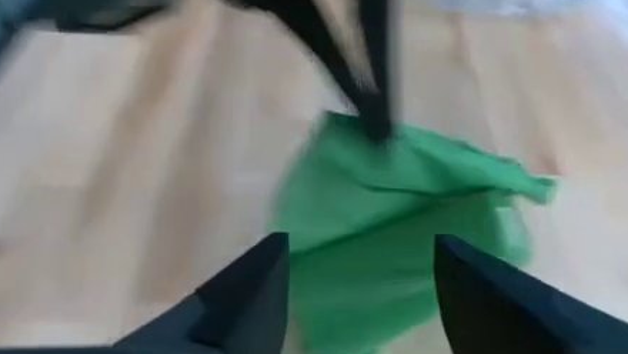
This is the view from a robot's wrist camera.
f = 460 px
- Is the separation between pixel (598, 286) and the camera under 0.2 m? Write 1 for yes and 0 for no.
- 0
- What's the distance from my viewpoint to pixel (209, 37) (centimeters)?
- About 37 cm.
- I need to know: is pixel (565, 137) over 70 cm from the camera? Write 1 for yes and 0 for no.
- 0
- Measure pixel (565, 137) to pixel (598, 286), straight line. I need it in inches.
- About 5 in.
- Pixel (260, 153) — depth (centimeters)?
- About 30 cm.
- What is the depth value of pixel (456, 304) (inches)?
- About 4 in.
